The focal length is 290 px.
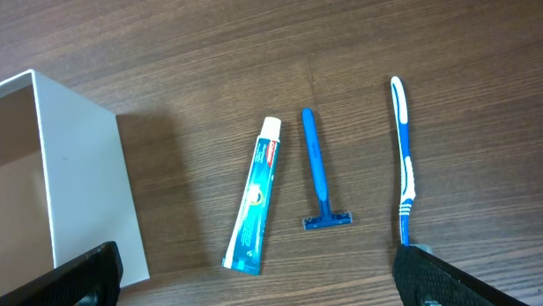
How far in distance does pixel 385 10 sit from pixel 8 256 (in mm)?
483

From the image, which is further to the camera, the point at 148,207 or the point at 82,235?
the point at 148,207

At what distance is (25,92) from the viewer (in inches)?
9.39

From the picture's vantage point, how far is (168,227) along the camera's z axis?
0.282 meters

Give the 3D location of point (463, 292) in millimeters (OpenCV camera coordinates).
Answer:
(44, 32, 67)

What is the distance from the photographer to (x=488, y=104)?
0.869ft

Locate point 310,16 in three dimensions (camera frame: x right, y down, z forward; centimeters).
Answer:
(4.3, -15.1, 31.6)

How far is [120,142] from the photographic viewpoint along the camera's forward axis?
0.311 metres

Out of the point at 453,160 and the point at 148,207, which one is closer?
the point at 453,160

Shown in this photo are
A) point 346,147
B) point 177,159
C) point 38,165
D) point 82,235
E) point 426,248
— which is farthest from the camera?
point 38,165

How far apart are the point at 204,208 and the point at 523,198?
0.280 meters

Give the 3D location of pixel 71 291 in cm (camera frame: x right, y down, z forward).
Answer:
(-4.9, 3.4, 6.8)

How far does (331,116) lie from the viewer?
284 millimetres

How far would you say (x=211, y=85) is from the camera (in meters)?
0.313

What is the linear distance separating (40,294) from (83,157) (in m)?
0.224

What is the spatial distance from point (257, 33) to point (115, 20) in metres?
0.191

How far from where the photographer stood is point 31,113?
0.868 ft

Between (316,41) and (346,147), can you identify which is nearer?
(346,147)

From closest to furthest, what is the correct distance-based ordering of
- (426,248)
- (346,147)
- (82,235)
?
(82,235) → (426,248) → (346,147)

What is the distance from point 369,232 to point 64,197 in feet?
0.825

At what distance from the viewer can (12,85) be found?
0.751 feet

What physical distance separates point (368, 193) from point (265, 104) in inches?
5.26

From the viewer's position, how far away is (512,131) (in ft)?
0.841
